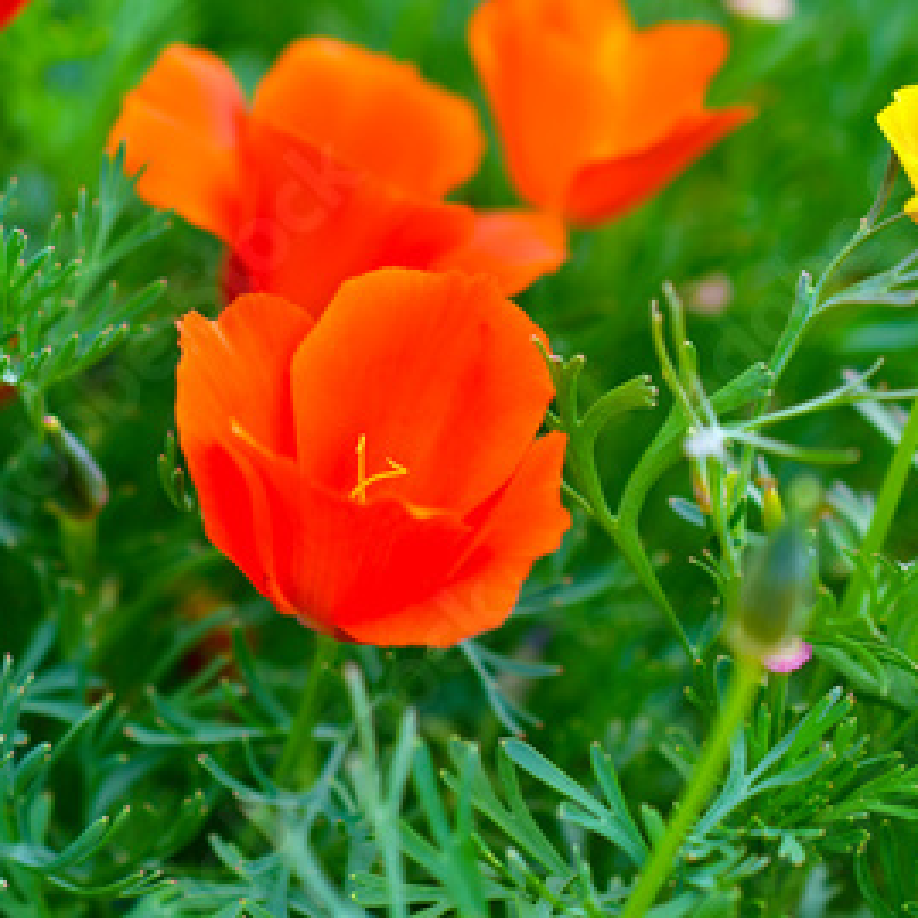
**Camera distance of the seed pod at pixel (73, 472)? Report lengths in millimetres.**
approx. 373mm

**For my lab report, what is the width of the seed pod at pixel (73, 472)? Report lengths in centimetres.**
approx. 0.6cm

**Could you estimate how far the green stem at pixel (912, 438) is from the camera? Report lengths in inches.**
approx. 13.5in

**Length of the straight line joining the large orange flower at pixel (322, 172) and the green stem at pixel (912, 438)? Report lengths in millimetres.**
approx. 90mm

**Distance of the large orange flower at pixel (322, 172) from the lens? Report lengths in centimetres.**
approx. 37.7cm

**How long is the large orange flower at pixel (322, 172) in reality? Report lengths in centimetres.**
approx. 6.7cm

